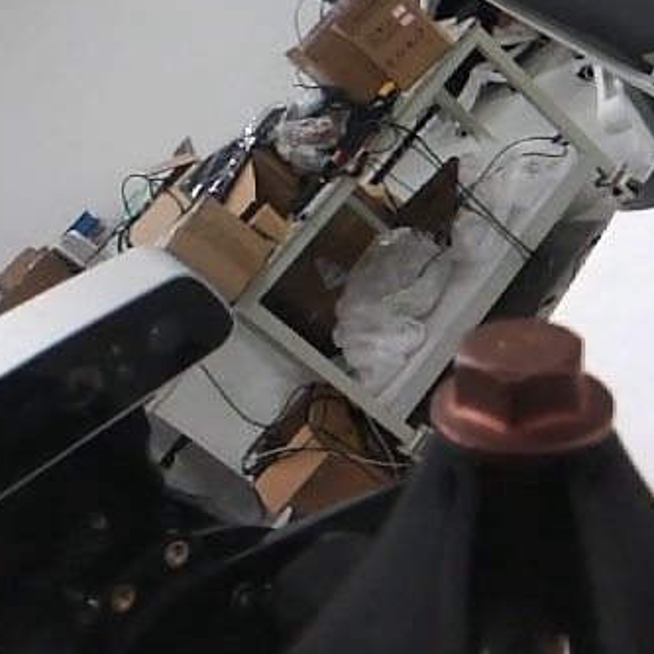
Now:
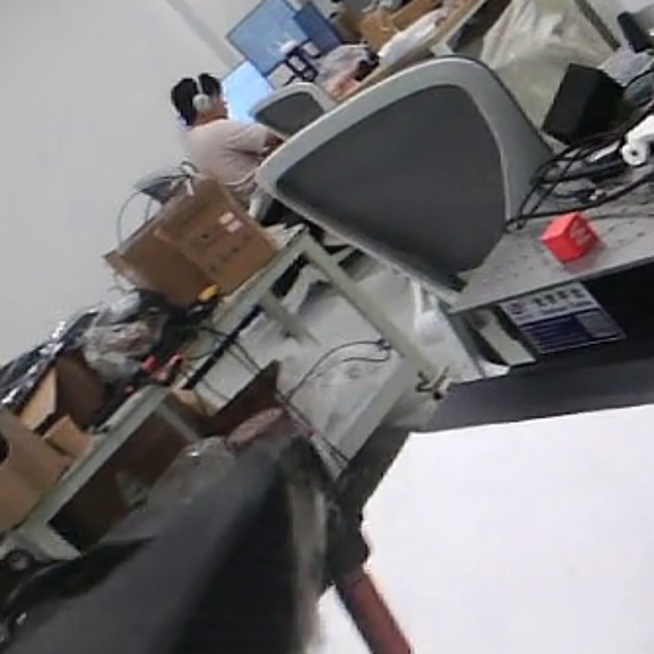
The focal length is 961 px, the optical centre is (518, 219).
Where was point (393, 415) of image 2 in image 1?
[572, 210]
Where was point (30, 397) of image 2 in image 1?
[232, 186]
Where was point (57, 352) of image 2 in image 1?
[252, 145]
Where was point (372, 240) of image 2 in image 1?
[551, 21]
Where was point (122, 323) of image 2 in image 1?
[309, 117]
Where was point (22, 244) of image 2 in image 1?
[210, 48]
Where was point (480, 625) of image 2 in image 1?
out of view
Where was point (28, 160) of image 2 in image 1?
out of view
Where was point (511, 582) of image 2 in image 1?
out of view
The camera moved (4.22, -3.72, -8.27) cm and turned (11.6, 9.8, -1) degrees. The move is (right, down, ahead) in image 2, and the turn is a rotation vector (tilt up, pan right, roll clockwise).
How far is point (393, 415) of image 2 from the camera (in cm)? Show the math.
Match in image 1: (572, 210)
Lens distortion: small
With the camera's turn undone = (572, 210) rotated by (-11.6, -9.8, 1) degrees = (404, 407)
Disparity in x = 404 - 393 = 11 px
Pixels from centre = 404 - 518 = -114 px
Depth = (focal length * move right - pixels from centre * move ahead) / disparity = (961 * 4.22 - (-114) * (-8.27)) / 11 = (4055.42 - 942.78) / 11 = 3112.64 / 11 = 283.0 cm
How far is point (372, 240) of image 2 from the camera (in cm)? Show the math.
Match in image 1: (551, 21)
Lens distortion: small
With the camera's turn undone = (551, 21) rotated by (-11.6, -9.8, 1) degrees = (388, 217)
Disparity in y = 217 - 240 = -23 px
Pixels from centre = 217 - 219 = -2 px
Depth = (focal length * move down - pixels from centre * move ahead) / disparity = (961 * (-3.72) - (-2) * (-8.27)) / (-23) = (-3574.92 - 16.54) / (-23) = -3591.46 / (-23) = 156.2 cm
